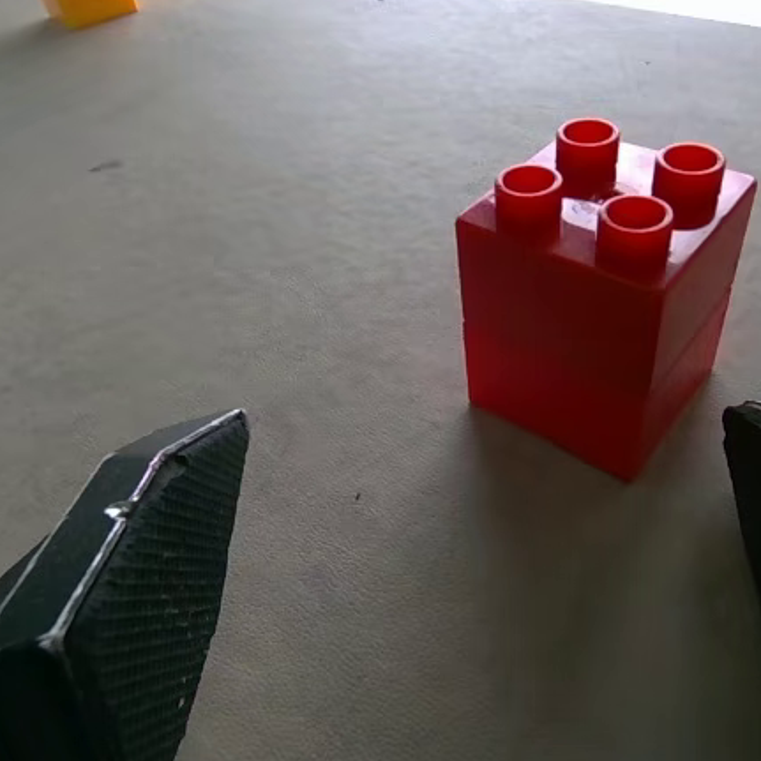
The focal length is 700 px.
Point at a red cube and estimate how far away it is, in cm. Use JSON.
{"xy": [608, 295], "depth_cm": 8.9}
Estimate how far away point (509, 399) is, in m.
0.113
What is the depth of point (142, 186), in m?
0.186
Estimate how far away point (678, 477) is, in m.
0.106
